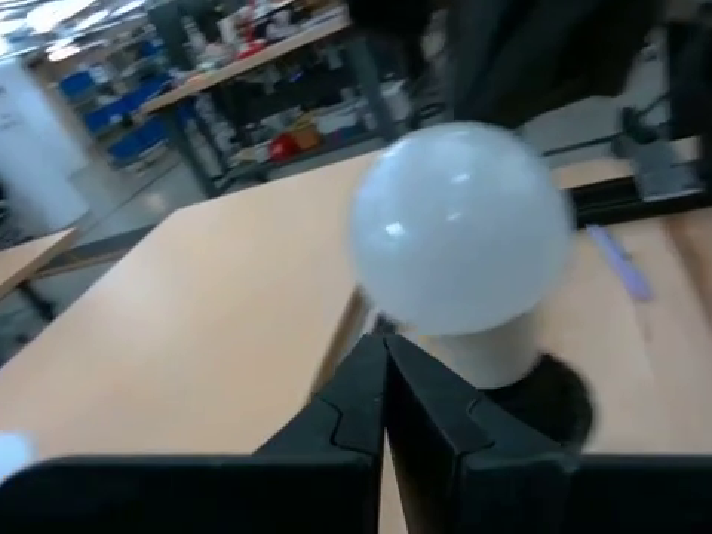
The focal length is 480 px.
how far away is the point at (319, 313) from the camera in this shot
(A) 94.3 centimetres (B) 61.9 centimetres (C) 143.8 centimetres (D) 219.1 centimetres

(B) 61.9 centimetres

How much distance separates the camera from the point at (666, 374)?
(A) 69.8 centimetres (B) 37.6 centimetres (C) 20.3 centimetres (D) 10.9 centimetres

(B) 37.6 centimetres

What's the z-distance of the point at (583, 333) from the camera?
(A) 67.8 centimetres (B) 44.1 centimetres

(B) 44.1 centimetres

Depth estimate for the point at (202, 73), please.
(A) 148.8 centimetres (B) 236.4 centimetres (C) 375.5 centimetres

(B) 236.4 centimetres

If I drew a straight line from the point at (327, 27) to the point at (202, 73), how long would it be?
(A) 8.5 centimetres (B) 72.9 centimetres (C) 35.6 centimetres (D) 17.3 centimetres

(B) 72.9 centimetres

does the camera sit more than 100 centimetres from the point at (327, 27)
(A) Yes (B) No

(A) Yes

